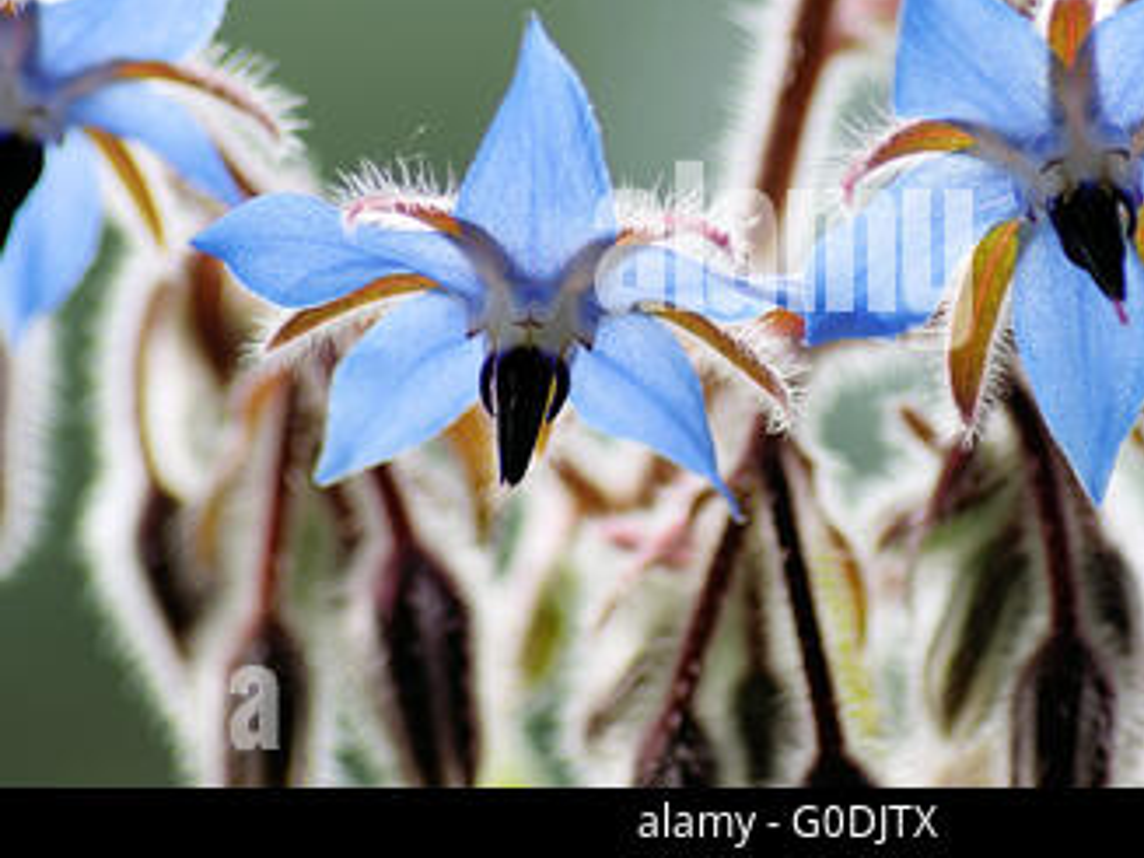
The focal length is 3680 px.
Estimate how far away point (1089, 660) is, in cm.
16.8
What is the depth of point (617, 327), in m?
0.15
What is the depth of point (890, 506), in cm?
17.9
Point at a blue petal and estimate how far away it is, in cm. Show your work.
Location: (320, 253)
Endpoints: (194, 239), (467, 267)
Apparent size = √((467 - 194)² + (267 - 239)²) = 274 px
Physical size ≈ 1.1 cm
Depth = focal length · physical size / apparent size = 3680 · 1.1 / 274 = 14.8 cm
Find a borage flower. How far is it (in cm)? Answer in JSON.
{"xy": [1065, 180], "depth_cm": 15.5}
